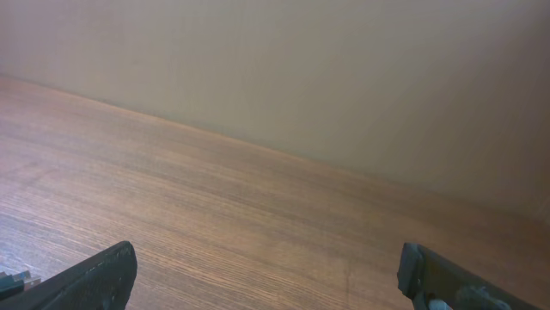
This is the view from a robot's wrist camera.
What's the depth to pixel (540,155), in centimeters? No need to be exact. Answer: It's roughly 55 centimeters from the lens.
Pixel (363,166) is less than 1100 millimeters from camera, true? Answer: Yes.
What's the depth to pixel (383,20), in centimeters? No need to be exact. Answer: 52 centimeters, roughly.
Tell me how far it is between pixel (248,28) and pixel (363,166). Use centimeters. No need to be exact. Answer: Somewhere around 39 centimeters.
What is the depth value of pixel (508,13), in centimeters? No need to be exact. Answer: Its depth is about 48 centimeters.
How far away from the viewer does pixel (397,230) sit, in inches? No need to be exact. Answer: Estimated at 18 inches.
